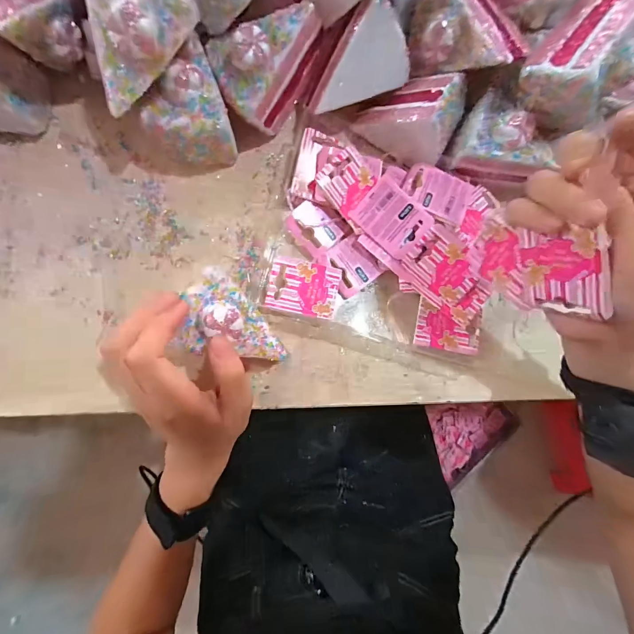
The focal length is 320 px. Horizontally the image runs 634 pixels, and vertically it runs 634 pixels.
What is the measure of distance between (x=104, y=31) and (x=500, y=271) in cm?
29.3

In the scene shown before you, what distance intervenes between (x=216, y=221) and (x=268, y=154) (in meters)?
0.078

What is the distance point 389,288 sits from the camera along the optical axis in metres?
0.296

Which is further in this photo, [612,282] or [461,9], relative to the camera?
[461,9]

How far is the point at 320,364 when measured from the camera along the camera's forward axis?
284 millimetres

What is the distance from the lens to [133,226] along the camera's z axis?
0.910ft

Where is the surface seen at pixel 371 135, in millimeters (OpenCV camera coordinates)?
(50, -167, 298)

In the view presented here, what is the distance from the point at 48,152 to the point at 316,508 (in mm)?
411

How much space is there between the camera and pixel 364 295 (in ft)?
0.959

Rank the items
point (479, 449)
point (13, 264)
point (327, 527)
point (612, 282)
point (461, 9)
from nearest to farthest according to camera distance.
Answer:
point (612, 282) → point (461, 9) → point (13, 264) → point (327, 527) → point (479, 449)

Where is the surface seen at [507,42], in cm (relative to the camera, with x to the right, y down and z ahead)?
(14.3, -20.6, 24.3)

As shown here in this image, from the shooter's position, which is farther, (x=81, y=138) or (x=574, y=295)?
(x=81, y=138)

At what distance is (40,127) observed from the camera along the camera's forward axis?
26.7 cm

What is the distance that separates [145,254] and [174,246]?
25 millimetres

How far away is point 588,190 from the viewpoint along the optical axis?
0.162 m

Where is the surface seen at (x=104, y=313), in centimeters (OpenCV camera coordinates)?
(-17.6, -0.3, 26.9)

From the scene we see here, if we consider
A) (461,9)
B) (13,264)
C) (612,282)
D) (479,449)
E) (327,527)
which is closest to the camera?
(612,282)

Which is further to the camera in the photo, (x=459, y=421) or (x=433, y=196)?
(x=459, y=421)

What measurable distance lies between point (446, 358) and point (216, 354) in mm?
199

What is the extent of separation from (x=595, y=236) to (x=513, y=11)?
216 millimetres

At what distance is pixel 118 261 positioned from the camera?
0.274 m

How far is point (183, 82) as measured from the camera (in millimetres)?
230

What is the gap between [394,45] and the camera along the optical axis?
250mm
